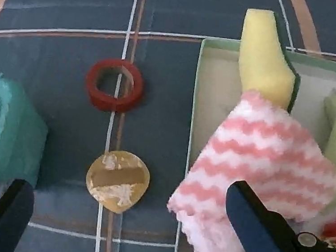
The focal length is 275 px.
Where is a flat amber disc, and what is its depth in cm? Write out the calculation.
Position in the image: (117, 176)
Opposite edges: (96, 158), (139, 200)
Span in pixels = √((139 - 96)² + (200 - 158)²) = 60 px
True span ≈ 5.1 cm
Distance = focal length · true span / span in pixels = 275 · 5.1 / 60 = 23.4 cm
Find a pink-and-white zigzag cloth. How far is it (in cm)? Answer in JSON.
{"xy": [252, 158], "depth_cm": 15.9}
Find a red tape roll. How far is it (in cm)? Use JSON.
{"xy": [115, 84], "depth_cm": 28.1}
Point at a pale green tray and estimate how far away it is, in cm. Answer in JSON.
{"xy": [212, 45], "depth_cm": 26.4}
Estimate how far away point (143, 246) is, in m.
0.21
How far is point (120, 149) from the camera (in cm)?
25.0
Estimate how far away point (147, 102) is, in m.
0.27
